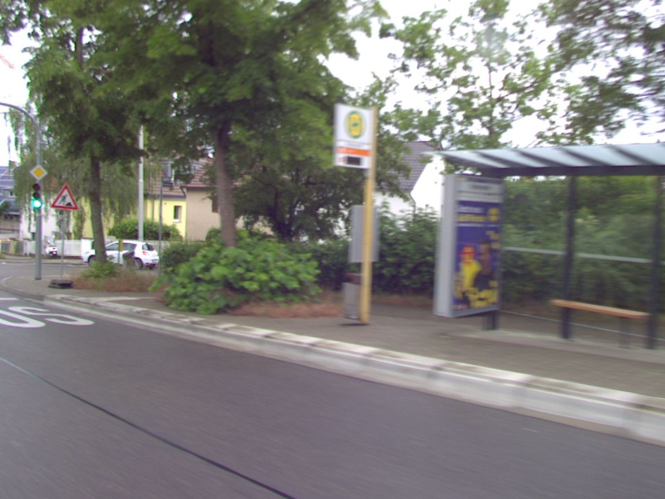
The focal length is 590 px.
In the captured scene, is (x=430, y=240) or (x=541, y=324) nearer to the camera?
(x=541, y=324)

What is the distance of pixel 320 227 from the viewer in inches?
839

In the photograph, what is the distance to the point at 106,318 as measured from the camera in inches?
472

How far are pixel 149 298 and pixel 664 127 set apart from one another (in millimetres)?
11441

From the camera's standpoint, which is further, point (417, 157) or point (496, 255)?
point (417, 157)

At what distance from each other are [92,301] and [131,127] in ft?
18.3

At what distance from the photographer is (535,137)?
1832cm

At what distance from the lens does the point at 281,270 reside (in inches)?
464

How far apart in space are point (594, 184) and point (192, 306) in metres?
11.2

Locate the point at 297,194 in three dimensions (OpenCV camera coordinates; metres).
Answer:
(-1.08, -1.69, 18.64)

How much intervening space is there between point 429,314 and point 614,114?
4905mm

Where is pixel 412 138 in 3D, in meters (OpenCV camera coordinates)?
(2.14, -2.86, 15.56)

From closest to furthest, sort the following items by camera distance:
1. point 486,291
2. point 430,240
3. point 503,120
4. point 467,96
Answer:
1. point 486,291
2. point 430,240
3. point 467,96
4. point 503,120

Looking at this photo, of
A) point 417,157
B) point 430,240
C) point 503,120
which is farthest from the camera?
point 417,157

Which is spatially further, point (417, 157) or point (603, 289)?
point (417, 157)

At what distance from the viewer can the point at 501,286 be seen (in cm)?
933

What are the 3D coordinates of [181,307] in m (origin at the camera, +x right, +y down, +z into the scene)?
(-2.80, 1.03, 11.21)

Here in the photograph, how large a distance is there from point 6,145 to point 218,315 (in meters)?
34.6

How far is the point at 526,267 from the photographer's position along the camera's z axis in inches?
459

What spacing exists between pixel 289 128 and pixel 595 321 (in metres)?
6.90

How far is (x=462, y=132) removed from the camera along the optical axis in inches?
679

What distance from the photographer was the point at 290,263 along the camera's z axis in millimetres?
11626

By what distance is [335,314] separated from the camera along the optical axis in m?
11.2
